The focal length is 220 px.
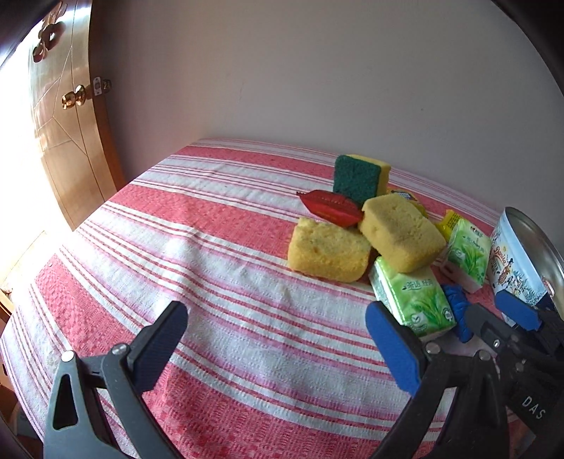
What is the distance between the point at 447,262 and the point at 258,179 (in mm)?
257

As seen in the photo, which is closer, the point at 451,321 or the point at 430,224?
the point at 451,321

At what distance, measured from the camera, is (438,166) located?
13.20 inches

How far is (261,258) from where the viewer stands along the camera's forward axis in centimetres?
18.7

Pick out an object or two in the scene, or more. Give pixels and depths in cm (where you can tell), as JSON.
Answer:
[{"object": "red wrapper", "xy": [331, 208], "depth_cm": 17.5}, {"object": "wooden door", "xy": [67, 117]}]

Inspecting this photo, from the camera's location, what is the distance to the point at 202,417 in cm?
9.1

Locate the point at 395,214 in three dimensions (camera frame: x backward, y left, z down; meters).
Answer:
(-0.152, -0.095, -0.021)

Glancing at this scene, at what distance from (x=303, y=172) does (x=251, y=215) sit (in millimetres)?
133

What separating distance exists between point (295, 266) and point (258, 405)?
0.353 ft

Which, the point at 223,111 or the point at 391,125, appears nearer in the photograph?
the point at 391,125

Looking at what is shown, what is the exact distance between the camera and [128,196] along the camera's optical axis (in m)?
0.27

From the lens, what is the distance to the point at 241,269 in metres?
0.18

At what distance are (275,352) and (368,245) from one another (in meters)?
0.11

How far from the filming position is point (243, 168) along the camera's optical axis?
1.052 feet

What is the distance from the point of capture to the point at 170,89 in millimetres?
396

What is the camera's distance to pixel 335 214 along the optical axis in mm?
175

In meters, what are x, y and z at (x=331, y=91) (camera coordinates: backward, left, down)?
(-0.326, -0.104, -0.281)

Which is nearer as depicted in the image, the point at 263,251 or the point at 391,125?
the point at 263,251
